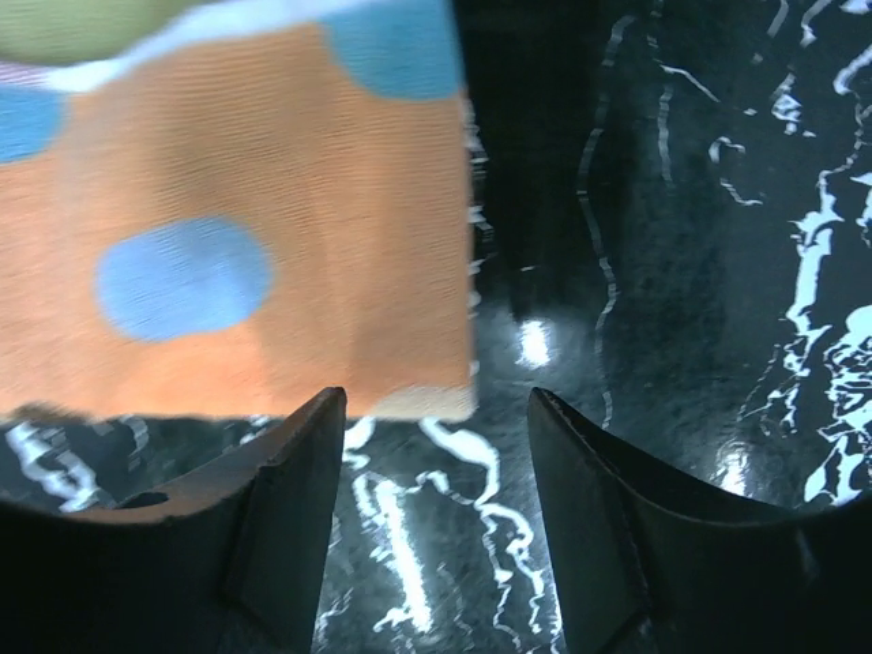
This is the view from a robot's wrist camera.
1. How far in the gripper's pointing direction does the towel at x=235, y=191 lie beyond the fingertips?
Around 4 cm to go.
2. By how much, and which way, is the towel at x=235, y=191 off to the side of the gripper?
6 cm left, roughly.
